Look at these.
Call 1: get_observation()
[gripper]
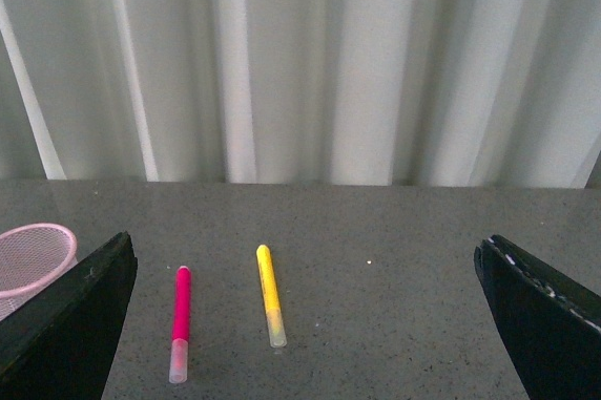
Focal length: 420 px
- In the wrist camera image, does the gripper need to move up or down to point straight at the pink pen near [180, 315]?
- Down
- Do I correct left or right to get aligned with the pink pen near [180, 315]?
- Left
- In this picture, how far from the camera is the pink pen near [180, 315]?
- Approximately 42.2 cm
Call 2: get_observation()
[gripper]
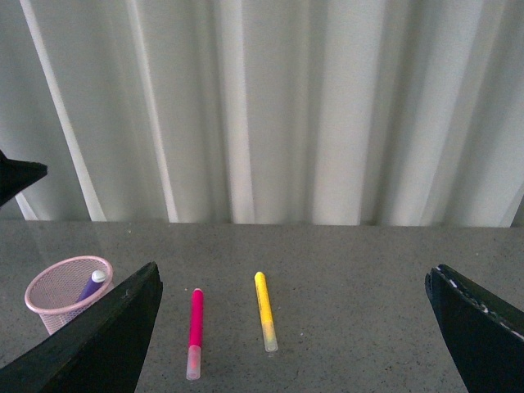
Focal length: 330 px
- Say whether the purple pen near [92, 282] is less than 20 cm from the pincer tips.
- No
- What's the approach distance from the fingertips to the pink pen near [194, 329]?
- Approximately 20.3 cm
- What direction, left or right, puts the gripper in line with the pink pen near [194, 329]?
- Left
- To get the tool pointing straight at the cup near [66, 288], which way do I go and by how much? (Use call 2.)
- Left: 24.7 cm; down: 22.0 cm
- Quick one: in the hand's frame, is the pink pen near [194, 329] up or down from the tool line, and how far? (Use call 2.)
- Down: 28.4 cm
